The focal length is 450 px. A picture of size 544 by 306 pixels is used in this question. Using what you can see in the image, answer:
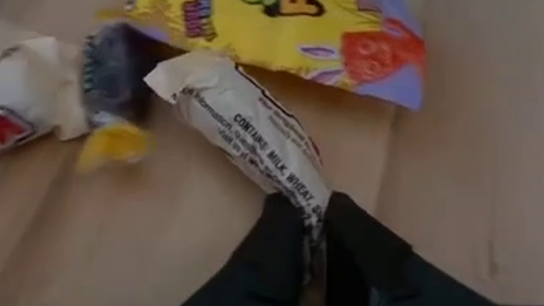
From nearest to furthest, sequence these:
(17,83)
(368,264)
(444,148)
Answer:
(368,264), (17,83), (444,148)

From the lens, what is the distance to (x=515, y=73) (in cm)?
13.9

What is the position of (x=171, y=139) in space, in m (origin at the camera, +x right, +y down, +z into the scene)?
(-0.026, -0.004, 0.114)

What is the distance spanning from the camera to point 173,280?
0.326ft

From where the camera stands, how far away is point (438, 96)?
0.13 meters

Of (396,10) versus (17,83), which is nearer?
(17,83)

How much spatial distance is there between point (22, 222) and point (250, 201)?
5.3cm

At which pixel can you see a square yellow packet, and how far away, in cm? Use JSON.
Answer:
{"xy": [278, 2], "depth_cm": 11.8}

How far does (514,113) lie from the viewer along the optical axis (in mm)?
132

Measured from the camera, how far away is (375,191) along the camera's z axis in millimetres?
115

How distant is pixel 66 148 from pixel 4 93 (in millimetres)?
19

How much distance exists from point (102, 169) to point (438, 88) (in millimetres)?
97

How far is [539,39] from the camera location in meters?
0.15

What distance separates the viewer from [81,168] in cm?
10.6

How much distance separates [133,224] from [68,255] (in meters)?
0.02

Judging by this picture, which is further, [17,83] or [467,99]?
[467,99]

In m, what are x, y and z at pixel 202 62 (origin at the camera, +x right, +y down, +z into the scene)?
(-0.016, -0.021, 0.101)

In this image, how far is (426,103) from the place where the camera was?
0.13m

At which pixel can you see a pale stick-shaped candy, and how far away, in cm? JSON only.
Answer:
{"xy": [246, 136], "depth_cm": 9.8}
